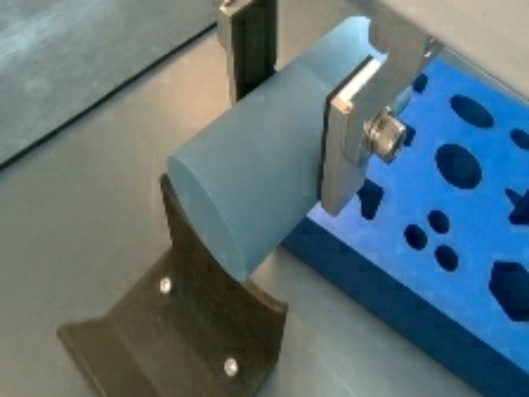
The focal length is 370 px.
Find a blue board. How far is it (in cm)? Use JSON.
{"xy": [466, 232], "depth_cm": 30.4}
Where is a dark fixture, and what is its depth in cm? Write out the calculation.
Location: (185, 365)
Endpoints: (116, 304), (251, 396)
Span in pixels = sqrt((251 - 116)^2 + (396 - 304)^2) = 163 px
Physical span: about 12.2 cm
Depth = focal length * physical span / span in pixels = 370 * 12.2 / 163 = 27.7 cm
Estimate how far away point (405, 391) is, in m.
0.291
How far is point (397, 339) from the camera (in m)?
0.310
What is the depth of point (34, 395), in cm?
26.7
